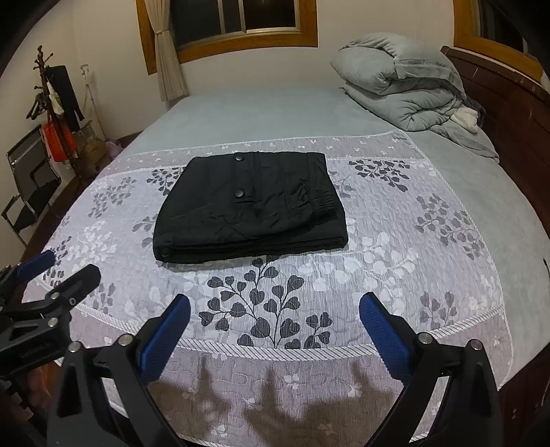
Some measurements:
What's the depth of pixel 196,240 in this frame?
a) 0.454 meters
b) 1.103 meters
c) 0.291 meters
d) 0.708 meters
c) 0.291 meters
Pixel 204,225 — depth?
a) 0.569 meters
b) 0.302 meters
b) 0.302 meters
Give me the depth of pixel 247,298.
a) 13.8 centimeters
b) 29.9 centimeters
b) 29.9 centimeters
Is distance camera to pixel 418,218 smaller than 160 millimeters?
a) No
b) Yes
a) No
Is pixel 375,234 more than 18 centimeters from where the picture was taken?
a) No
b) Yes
b) Yes
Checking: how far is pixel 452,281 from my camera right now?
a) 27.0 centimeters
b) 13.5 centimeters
a) 27.0 centimeters
